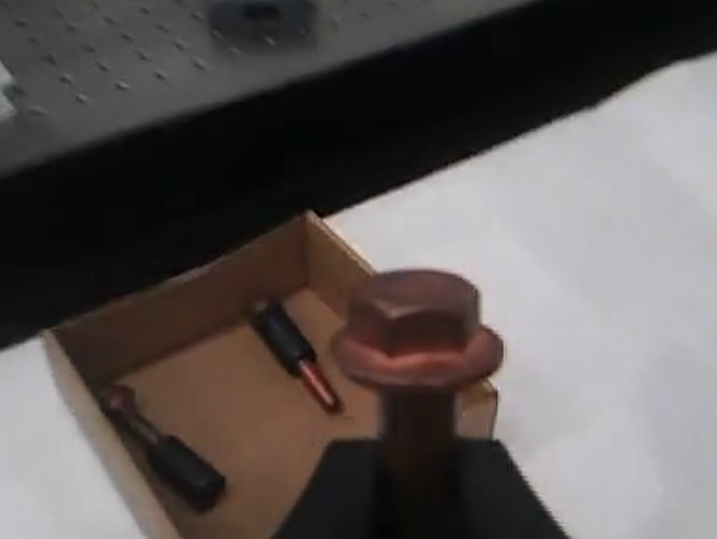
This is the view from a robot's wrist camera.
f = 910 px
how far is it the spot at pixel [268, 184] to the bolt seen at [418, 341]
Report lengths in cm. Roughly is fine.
50
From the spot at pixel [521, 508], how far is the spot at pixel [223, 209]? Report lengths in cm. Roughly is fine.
49
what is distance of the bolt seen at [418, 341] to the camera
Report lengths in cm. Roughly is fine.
10
